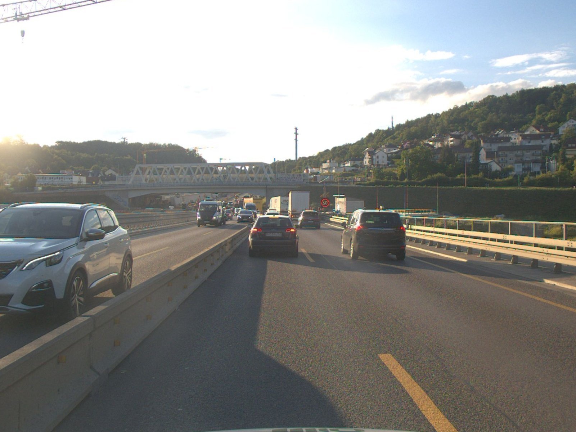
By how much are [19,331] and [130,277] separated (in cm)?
329

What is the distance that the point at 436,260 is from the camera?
19.2 meters

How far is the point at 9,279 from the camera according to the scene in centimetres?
809

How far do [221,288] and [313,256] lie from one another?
9.02m

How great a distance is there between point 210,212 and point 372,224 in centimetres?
3705

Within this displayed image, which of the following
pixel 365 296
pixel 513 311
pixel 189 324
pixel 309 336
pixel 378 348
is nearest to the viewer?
pixel 378 348

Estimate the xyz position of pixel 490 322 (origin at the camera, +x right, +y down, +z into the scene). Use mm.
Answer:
(2882, 1444, 8260)

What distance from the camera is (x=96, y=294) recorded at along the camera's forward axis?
8.78 m

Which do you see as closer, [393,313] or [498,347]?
[498,347]

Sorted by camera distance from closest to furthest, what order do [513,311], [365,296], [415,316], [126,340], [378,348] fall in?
[126,340] < [378,348] < [415,316] < [513,311] < [365,296]

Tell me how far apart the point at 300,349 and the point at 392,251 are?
1235cm

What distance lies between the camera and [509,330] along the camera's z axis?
772cm

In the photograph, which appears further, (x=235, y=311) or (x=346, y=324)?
(x=235, y=311)

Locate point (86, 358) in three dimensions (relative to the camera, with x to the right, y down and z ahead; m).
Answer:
(-1.67, 1.12, 4.81)

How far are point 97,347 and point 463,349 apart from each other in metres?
4.01

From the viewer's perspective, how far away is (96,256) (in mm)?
8755

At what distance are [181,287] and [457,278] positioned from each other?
24.5 ft

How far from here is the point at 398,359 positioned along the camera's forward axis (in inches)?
242

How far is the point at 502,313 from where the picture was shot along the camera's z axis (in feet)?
29.7

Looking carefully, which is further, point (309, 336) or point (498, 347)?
point (309, 336)

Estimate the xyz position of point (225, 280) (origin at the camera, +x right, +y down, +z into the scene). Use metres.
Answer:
(-1.40, 1.38, 13.05)

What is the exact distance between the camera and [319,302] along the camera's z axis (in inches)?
393

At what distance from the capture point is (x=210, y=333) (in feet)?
24.2
